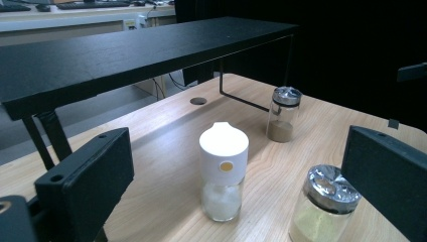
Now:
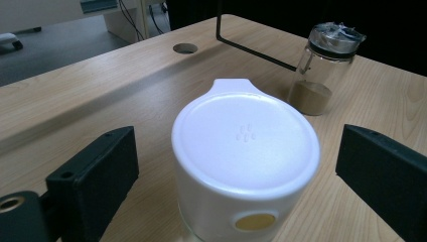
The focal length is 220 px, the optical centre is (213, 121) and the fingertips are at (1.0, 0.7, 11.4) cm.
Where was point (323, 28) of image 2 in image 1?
[279, 90]
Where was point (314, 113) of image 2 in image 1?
[282, 141]
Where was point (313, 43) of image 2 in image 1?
[274, 99]
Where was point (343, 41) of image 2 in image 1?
[290, 98]
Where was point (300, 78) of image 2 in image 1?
[275, 118]
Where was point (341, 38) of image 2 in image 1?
[289, 96]
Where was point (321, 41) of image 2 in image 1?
[278, 98]
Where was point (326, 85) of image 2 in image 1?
[291, 122]
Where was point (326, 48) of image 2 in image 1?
[281, 102]
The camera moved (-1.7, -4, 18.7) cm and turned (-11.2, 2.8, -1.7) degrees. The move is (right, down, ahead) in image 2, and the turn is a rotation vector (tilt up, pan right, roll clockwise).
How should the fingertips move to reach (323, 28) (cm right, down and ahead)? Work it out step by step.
In image 1: (279, 90)
Lens distortion: small
With the camera's turn undone = (279, 90) rotated by (11.2, -2.8, 1.7) degrees = (272, 47)
Shift in x = 272 - 323 = -51 px
Pixels from centre = 272 - 213 = 59 px
Depth = (focal length * move right - pixels from centre * move ahead) / shift = (220 * (-1.7) - 59 * 18.7) / (-51) = (-374 - 1103.3) / (-51) = -1477.3 / (-51) = 29.0 cm
Right of the camera: about 14.7 cm
Down from the camera: about -12.4 cm
Offset = (right, down, depth) - fingertips = (14.7, -12.4, 29.0) - (1.0, 0.7, 11.4) = (13.7, -13.1, 17.6) cm
Between the fingers? no
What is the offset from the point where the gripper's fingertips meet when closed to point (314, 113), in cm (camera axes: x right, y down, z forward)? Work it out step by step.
In image 1: (282, 141)
Lens distortion: small
With the camera's turn undone = (282, 141) rotated by (11.2, -2.8, 1.7) degrees = (270, 100)
Shift in x = 270 - 314 = -44 px
Pixels from centre = 270 - 213 = 57 px
Depth = (focal length * move right - pixels from centre * move ahead) / shift = (220 * (-1.7) - 57 * 18.7) / (-44) = (-374 - 1065.9) / (-44) = -1439.9 / (-44) = 32.7 cm
Right of the camera = (x - centre x) * depth / focal length = (314 - 213) * 32.7 / 220 = 15.0 cm
Down from the camera = (y - centre y) * depth / focal length = (113 - 121) * 32.7 / 220 = -1.2 cm
Offset = (right, down, depth) - fingertips = (15.0, -1.2, 32.7) - (1.0, 0.7, 11.4) = (14.0, -1.9, 21.3) cm
Between the fingers? no
